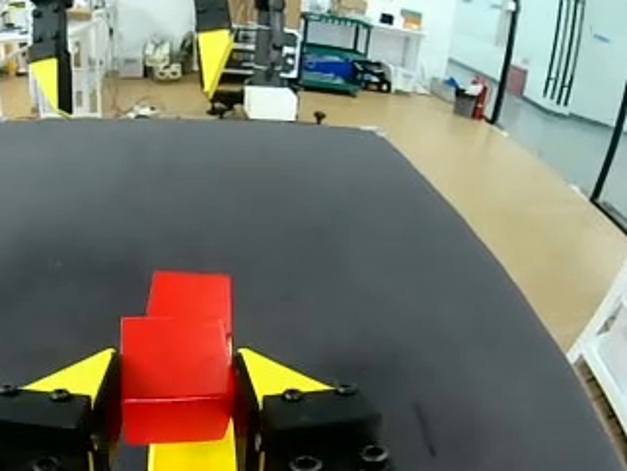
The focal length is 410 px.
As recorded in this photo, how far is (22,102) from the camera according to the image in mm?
2491

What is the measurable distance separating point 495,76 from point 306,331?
4.760 metres

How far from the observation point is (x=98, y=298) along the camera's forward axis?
0.918 ft

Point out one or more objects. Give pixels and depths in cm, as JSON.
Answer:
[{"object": "red cube", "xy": [176, 380], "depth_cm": 9.9}]

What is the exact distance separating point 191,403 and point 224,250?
273mm

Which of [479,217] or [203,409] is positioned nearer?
[203,409]

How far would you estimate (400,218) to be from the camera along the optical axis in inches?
18.65

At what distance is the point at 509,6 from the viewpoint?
363.7cm

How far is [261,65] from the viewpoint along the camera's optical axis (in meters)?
2.396

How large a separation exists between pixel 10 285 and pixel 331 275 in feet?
0.897

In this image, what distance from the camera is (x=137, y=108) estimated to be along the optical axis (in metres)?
2.780

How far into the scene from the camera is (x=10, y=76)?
298.1cm

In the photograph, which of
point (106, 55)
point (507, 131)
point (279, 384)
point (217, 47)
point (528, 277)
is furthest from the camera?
point (507, 131)

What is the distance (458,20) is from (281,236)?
521.0 cm

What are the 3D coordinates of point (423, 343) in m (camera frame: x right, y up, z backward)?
(0.092, -0.085, -0.317)

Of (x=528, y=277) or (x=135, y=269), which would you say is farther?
(x=528, y=277)

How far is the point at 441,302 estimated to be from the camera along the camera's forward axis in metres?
0.363

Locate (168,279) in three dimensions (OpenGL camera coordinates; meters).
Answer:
(-0.055, -0.017, -0.150)
